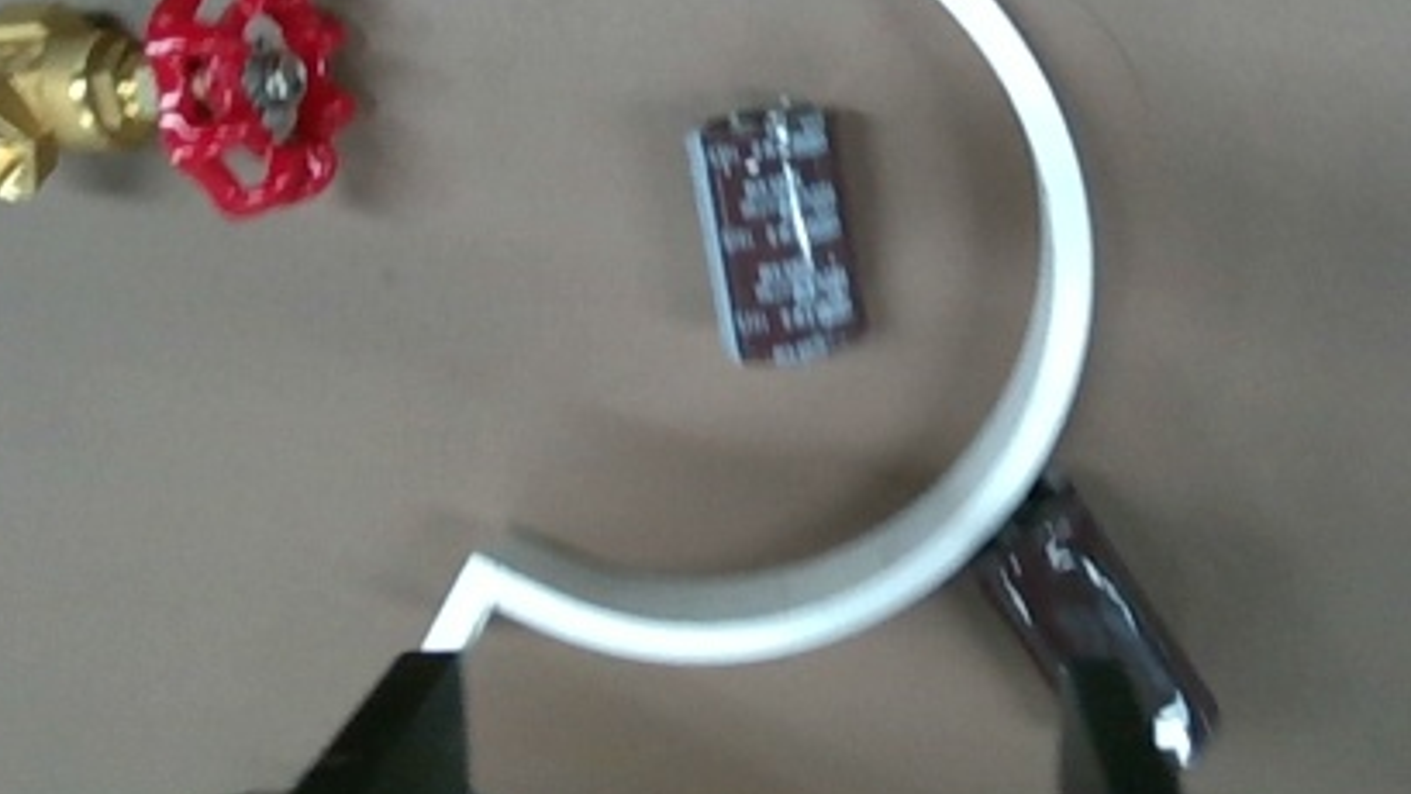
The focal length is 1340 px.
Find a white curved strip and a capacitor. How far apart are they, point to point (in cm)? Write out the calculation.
White curved strip: pixel (819, 598), depth ≈ 27.5 cm
Capacitor: pixel (767, 163), depth ≈ 25.9 cm
Difference in the image plane ≈ 8.9 cm
Depth difference = 27.5 - 25.9 = 1.6 cm
Straight-line distance = √(difference in the image plane² + depth difference²) = √(8.9² + 1.6²) = 9.0 cm
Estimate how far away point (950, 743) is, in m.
0.303
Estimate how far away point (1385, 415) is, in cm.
28.2
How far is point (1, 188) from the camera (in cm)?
25.5
